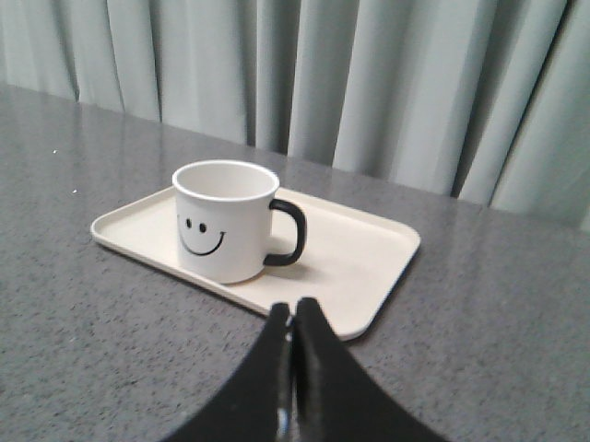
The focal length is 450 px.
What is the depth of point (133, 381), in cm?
30.8
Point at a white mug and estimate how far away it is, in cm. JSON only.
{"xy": [226, 202], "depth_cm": 36.4}
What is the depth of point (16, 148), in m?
0.683
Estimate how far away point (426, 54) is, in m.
0.616
